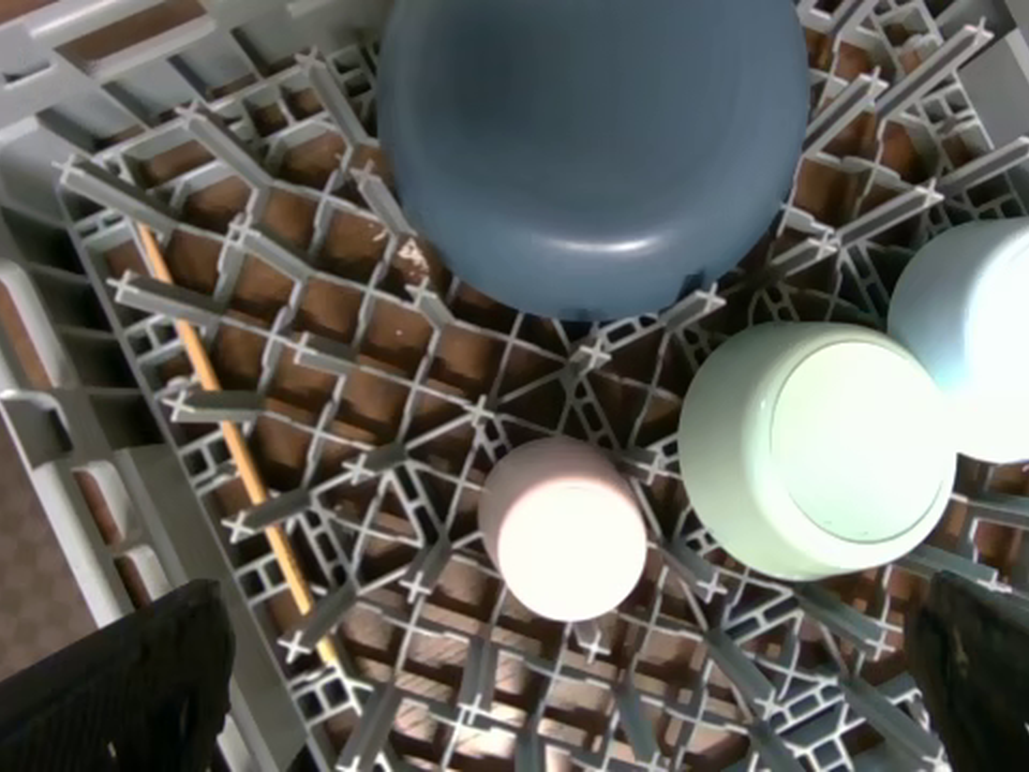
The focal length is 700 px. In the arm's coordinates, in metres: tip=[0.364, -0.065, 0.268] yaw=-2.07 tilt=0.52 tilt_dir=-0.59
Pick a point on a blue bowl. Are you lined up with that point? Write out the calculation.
Blue bowl: at (592, 119)
Where the gripper would land: (539, 515)
Error right in the image ≈ 0.020 m
Error up in the image ≈ 0.157 m
Image right, in the arm's axes = (cos(yaw), sin(yaw)) = (cos(-2.07), sin(-2.07)) = (-0.479, -0.878)
Image up, in the arm's axes = (-sin(yaw), cos(yaw)) = (0.878, -0.479)
Move = error right × image right + error up × image up = 0.020 × (-0.479, -0.878) + 0.157 × (0.878, -0.479) = (0.128, -0.093) m
New position = tip + move = (0.364, -0.065) + (0.128, -0.093) = (0.492, -0.158) m
Distance to move = √(0.128² + (-0.093)²) = 0.158 m
Lined up (within 0.02 m)? 0.158 ≥ 0.02, so no
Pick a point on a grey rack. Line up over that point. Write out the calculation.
Grey rack: at (121, 106)
Where the gripper would land: (539, 515)
Error right in the image ≈ -0.201 m
Error up in the image ≈ 0.187 m
Image right, in the arm's axes = (cos(yaw), sin(yaw)) = (cos(-2.07), sin(-2.07)) = (-0.479, -0.878)
Image up, in the arm's axes = (-sin(yaw), cos(yaw)) = (0.878, -0.479)
Move = error right × image right + error up × image up = -0.201 × (-0.479, -0.878) + 0.187 × (0.878, -0.479) = (0.260, 0.087) m
New position = tip + move = (0.364, -0.065) + (0.260, 0.087) = (0.624, 0.022) m
Distance to move = √(0.260² + 0.087²) = 0.274 m
Already lined up (within 0.02 m)? 0.274 ≥ 0.02, so no
